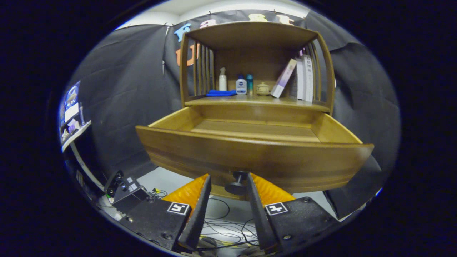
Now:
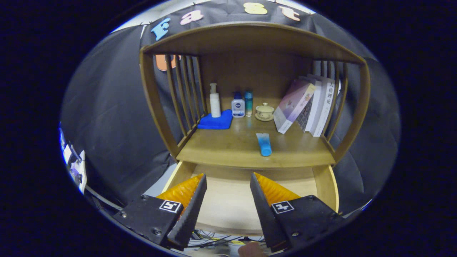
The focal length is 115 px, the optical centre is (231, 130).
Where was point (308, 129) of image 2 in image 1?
[300, 95]
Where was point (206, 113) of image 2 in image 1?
[215, 89]
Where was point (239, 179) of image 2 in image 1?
[237, 132]
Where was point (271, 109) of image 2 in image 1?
[267, 85]
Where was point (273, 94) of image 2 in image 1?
[270, 77]
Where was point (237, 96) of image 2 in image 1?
[240, 77]
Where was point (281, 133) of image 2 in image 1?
[276, 97]
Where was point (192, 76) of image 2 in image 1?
[208, 60]
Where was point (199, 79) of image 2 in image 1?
[212, 66]
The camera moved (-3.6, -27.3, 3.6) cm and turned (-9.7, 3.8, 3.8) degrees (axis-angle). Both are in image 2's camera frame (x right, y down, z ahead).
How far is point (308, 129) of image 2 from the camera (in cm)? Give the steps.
Match in image 1: (300, 95)
Lens distortion: too large to triangulate
Estimated depth ≈ 39.9 cm
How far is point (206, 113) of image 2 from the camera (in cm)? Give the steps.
Match in image 1: (215, 89)
Lens distortion: too large to triangulate
Estimated depth ≈ 57.9 cm
